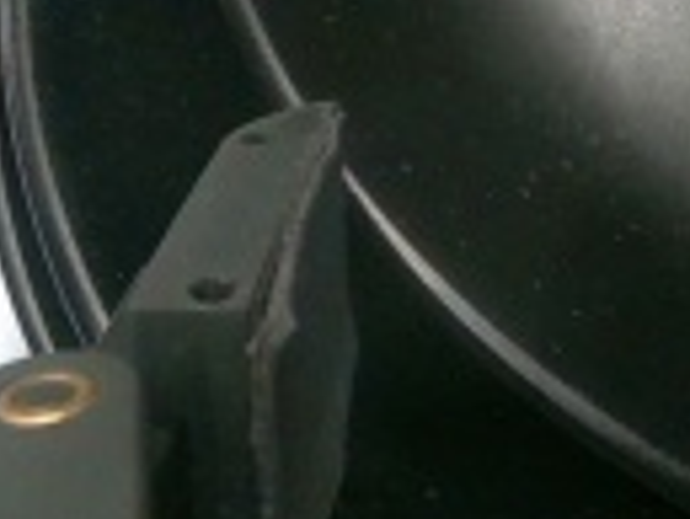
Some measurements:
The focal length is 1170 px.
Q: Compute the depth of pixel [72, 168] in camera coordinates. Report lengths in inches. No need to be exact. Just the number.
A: 5
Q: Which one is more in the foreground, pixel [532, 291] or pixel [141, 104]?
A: pixel [532, 291]
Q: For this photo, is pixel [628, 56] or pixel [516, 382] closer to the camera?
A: pixel [516, 382]
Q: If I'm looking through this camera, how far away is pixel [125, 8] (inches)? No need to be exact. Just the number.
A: 5
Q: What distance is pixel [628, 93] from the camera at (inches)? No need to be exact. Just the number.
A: 5
